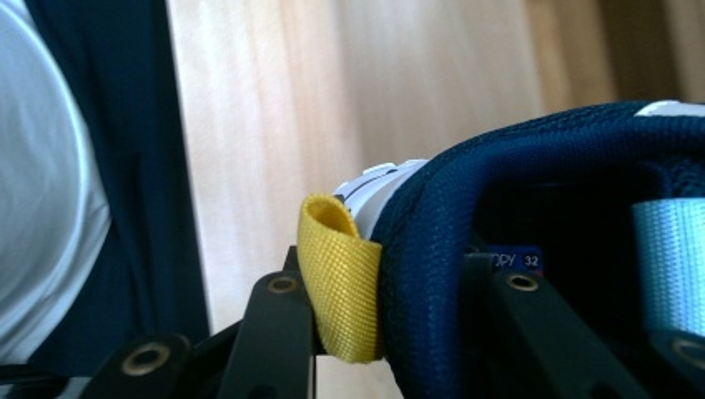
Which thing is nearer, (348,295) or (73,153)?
(348,295)

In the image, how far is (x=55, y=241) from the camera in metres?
0.279

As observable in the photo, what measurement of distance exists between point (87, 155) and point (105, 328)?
0.151 m

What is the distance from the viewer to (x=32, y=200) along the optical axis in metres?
0.259

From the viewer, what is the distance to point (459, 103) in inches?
12.59

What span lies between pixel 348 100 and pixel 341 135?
1.19 inches

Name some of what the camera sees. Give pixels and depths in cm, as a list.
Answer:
- padded navy collar [433,250]: 7.0 cm

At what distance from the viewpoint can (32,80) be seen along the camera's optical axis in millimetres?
265

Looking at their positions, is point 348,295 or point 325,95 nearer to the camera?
point 348,295

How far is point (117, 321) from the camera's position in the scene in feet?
1.040

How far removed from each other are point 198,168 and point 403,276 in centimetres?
24.1

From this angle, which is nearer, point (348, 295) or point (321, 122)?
point (348, 295)

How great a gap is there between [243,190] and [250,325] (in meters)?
0.225

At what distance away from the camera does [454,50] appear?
0.322 m

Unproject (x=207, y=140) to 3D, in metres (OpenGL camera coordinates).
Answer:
(-0.110, 0.045, -0.275)

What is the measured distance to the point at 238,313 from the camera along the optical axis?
10.61 inches

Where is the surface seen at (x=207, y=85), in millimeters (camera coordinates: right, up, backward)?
(-112, 88, -278)

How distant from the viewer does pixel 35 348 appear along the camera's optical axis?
0.296 metres
